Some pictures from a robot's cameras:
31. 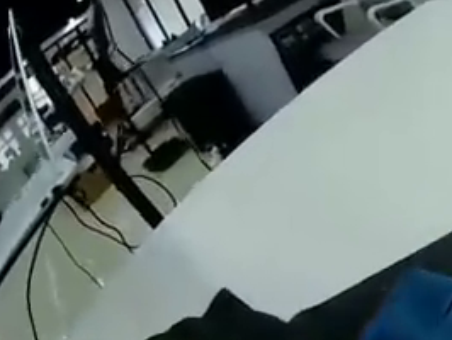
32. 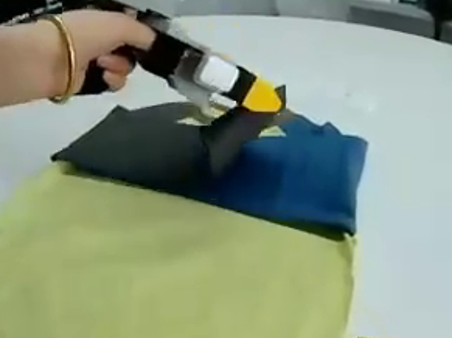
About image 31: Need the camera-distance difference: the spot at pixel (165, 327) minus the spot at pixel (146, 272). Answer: My estimate is -9.4cm.
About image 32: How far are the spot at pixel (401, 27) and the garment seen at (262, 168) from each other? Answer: I'd say 216.6cm.
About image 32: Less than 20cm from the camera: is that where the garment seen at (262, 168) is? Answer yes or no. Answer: No
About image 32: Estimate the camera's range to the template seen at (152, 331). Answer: 19.7cm from the camera.
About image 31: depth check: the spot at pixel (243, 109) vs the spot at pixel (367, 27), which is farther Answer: Probably the spot at pixel (243, 109).
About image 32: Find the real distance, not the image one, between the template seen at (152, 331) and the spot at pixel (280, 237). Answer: Around 12.4cm, point to point.
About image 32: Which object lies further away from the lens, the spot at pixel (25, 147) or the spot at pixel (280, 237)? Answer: The spot at pixel (25, 147) is deeper.
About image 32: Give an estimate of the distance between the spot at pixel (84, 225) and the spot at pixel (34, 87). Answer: Around 15.2cm.
